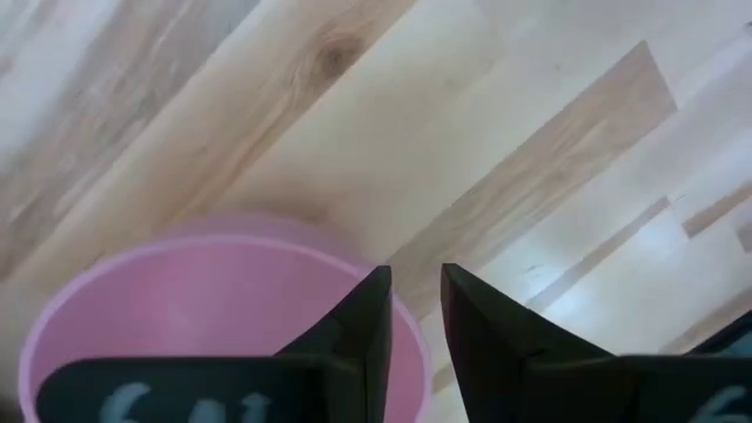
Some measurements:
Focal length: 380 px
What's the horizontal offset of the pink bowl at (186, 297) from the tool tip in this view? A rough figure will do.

11 centimeters left

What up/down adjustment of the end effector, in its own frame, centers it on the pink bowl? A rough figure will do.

5 centimeters down

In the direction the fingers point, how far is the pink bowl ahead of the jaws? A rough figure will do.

7 centimeters

